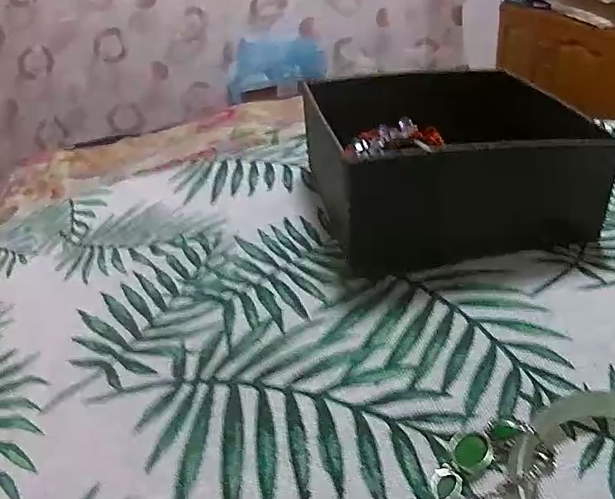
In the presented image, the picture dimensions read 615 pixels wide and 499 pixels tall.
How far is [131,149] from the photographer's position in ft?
4.386

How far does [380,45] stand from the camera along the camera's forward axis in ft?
6.778

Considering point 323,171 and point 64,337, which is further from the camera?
point 323,171

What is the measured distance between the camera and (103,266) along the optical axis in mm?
265

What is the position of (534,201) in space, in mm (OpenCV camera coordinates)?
(97, -24, 208)

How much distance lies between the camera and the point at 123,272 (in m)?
0.255

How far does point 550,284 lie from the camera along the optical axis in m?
0.202

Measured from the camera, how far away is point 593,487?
0.397 ft

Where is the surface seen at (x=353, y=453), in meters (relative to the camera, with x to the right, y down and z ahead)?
(0.013, 0.062, 0.147)

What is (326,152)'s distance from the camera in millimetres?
234

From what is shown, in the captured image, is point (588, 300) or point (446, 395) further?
point (588, 300)

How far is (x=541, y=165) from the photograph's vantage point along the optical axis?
7.77 inches

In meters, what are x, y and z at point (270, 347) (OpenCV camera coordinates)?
(-0.014, 0.037, 0.191)

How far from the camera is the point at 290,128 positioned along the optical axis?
1.273 meters

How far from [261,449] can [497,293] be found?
0.115m

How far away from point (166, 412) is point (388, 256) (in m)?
0.109

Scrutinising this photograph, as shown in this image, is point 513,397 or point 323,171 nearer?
point 513,397

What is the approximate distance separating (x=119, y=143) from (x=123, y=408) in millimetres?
1347

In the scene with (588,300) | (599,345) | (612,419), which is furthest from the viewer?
(588,300)

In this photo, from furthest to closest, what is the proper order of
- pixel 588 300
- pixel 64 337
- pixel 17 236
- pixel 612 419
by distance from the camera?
1. pixel 17 236
2. pixel 64 337
3. pixel 588 300
4. pixel 612 419

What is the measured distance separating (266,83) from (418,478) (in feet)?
6.558

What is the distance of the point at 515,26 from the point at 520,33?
51 millimetres

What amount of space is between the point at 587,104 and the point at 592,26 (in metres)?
0.306
